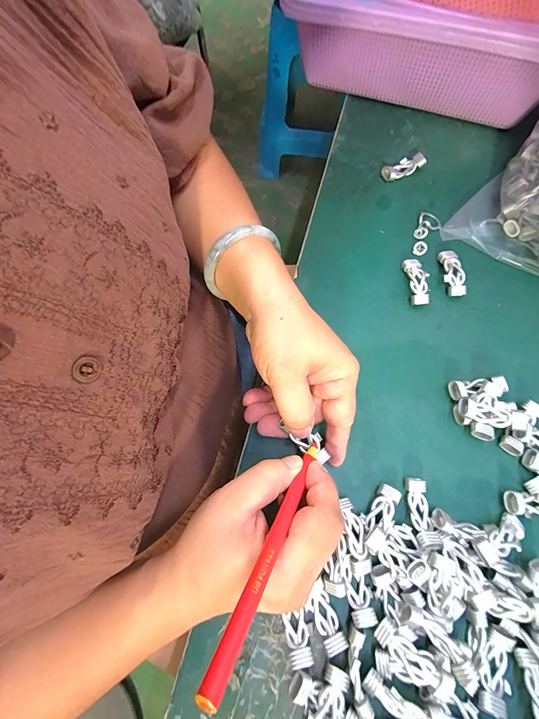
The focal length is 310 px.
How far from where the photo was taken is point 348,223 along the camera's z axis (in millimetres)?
309

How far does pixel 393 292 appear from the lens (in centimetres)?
28.4

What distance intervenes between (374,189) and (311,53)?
170mm

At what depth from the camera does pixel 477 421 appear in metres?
0.23

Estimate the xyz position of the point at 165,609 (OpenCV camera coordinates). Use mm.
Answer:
(-57, 138, 170)

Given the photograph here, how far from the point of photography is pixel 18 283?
0.415 ft

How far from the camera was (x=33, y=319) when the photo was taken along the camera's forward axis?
0.13m

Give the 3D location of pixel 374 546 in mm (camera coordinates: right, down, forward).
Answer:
(69, 123, 203)

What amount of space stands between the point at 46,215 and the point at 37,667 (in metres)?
0.24

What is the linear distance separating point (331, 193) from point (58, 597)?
38.3 cm

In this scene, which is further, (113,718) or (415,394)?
(113,718)

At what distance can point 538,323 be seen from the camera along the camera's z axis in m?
0.27

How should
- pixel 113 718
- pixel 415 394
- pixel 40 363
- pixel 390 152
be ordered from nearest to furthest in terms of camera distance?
pixel 40 363 < pixel 415 394 < pixel 390 152 < pixel 113 718

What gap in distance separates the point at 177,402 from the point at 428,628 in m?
0.22

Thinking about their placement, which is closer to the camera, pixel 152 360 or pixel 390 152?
pixel 152 360

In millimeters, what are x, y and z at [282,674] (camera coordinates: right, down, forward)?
(8, 203, 198)

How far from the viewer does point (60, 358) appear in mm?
138

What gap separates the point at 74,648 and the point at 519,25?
21.59 inches

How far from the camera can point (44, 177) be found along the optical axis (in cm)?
12.8

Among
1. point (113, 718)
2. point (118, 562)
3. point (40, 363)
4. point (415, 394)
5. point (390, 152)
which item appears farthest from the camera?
point (113, 718)

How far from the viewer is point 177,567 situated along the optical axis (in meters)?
0.17

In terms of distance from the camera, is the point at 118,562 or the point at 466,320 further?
the point at 466,320

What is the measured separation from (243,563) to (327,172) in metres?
0.36
